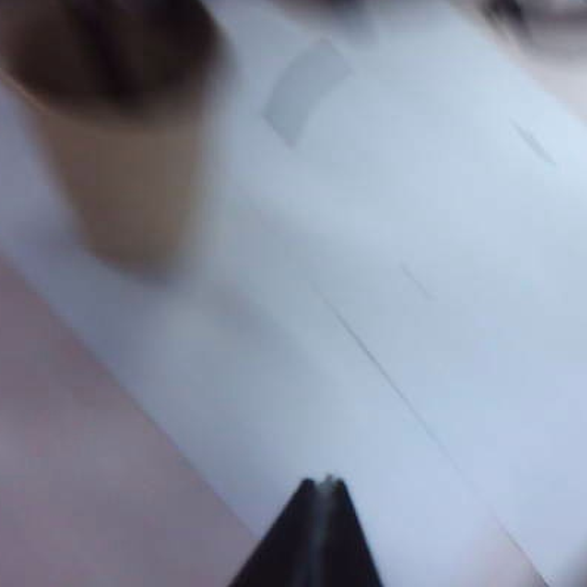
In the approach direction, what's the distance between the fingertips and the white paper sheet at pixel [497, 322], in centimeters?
18.2

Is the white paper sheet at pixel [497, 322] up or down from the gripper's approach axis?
down

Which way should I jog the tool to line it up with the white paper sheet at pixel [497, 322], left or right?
right

